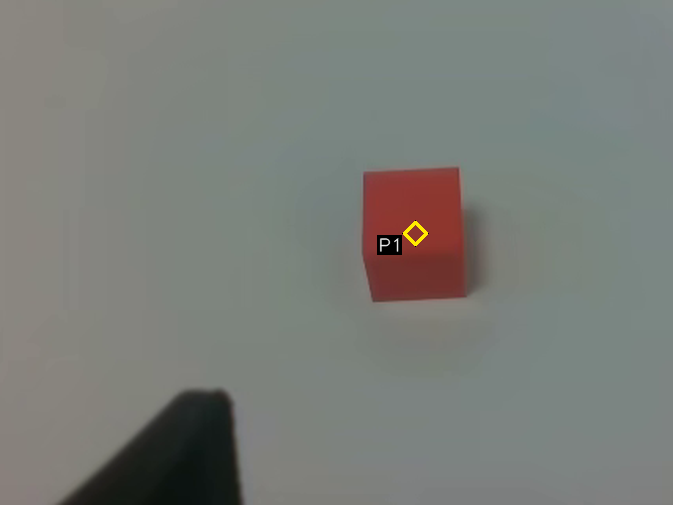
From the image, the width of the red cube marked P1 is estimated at 4.2 centimeters.
